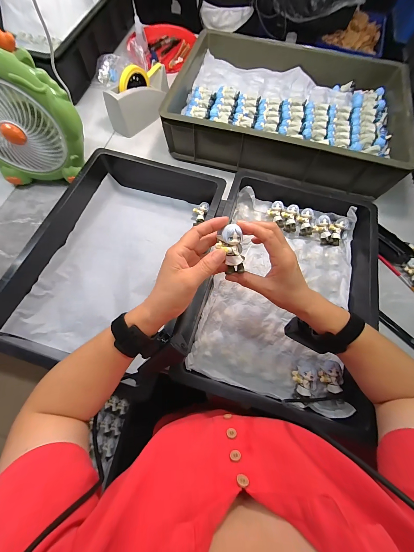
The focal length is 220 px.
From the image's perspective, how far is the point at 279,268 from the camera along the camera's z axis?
10.92 inches

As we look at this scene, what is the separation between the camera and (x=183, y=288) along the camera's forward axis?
0.794ft

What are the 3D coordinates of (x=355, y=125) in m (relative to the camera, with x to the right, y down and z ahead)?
(0.371, -0.377, 0.552)

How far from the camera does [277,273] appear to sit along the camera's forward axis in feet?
0.917

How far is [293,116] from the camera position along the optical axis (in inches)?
22.16

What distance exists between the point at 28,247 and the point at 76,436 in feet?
1.054

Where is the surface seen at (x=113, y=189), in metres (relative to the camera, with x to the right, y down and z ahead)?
(-0.226, -0.210, 0.536)

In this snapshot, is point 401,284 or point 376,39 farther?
point 376,39

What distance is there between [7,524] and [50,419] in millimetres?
98

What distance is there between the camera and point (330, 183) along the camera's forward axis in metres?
0.555

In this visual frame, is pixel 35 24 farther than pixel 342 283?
Yes

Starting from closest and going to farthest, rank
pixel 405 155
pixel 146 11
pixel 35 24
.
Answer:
pixel 405 155, pixel 35 24, pixel 146 11

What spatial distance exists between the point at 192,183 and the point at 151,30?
0.638 meters

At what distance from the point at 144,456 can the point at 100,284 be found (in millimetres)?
321

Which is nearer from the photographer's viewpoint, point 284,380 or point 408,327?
point 284,380

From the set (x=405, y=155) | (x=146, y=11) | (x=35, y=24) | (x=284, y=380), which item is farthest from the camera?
(x=146, y=11)

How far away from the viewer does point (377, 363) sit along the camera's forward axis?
0.902 feet

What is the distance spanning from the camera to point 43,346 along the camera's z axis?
413mm

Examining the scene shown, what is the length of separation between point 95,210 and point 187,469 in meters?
0.499

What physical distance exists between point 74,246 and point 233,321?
36.6 centimetres

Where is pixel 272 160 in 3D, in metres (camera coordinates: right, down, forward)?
(0.167, -0.295, 0.564)

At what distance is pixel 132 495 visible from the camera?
0.187 metres

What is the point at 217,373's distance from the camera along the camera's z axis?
1.156 feet
